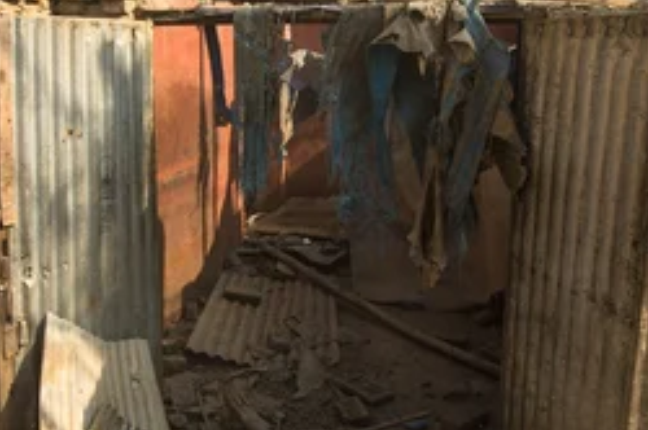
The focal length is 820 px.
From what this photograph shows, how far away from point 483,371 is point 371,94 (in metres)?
2.64

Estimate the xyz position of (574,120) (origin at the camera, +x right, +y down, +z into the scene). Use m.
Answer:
(1.30, -0.50, 4.25)

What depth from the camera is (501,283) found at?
742 centimetres

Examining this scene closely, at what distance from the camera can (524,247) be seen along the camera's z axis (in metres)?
4.79

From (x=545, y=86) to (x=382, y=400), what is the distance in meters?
2.75

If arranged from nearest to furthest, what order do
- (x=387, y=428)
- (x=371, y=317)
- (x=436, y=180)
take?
(x=436, y=180), (x=387, y=428), (x=371, y=317)

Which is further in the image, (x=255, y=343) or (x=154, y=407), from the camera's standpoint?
(x=255, y=343)

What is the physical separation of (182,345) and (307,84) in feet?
8.44

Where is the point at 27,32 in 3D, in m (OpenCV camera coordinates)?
(-1.58, -0.97, 4.27)

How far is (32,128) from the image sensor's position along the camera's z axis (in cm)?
438

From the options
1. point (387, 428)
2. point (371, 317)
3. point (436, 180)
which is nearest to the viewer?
point (436, 180)

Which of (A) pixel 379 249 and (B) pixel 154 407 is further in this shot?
(A) pixel 379 249

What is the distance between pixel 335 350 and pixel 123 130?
2.62 m

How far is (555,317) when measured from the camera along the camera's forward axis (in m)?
4.51

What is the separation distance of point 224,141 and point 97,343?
13.1 feet

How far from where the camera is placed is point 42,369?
4.40 meters

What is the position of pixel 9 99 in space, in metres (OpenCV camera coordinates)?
(-1.63, -0.60, 4.19)

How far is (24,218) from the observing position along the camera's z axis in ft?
14.4

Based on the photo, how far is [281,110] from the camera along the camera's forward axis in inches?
245

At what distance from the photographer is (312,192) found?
10.9 meters

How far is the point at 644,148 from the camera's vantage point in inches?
149

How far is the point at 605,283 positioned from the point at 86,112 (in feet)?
9.91
